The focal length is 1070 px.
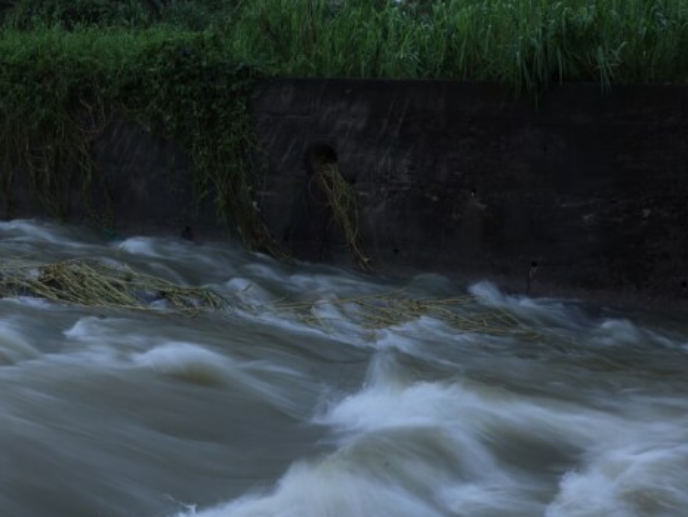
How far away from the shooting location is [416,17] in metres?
7.48

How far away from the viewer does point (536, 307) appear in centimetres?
589

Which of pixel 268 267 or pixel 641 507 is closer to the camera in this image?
pixel 641 507

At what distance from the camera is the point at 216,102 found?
693 cm

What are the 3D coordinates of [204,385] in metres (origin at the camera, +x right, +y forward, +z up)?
(-0.57, 4.35, -0.52)

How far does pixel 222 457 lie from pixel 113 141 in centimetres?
428

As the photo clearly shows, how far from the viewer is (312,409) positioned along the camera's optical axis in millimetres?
4229

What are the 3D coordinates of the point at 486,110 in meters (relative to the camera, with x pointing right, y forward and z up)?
(0.81, 6.19, 0.85)

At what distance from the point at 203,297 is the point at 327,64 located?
2161 millimetres

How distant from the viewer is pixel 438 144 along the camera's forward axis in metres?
6.30

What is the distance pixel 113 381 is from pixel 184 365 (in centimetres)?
38

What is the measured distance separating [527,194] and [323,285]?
126cm

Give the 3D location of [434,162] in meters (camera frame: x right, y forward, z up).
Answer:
(0.52, 6.31, 0.56)

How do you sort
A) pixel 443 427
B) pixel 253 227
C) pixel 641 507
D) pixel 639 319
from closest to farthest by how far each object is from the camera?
pixel 641 507
pixel 443 427
pixel 639 319
pixel 253 227

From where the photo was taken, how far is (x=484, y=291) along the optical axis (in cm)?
611

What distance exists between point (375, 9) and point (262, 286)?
2.71 meters

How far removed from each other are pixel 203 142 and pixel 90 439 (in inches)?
143

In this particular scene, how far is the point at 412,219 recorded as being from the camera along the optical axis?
6397mm

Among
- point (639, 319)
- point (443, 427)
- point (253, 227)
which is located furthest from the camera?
point (253, 227)

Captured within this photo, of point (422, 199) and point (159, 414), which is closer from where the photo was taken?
point (159, 414)

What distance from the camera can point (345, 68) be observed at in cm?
709

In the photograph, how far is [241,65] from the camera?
6.93 metres
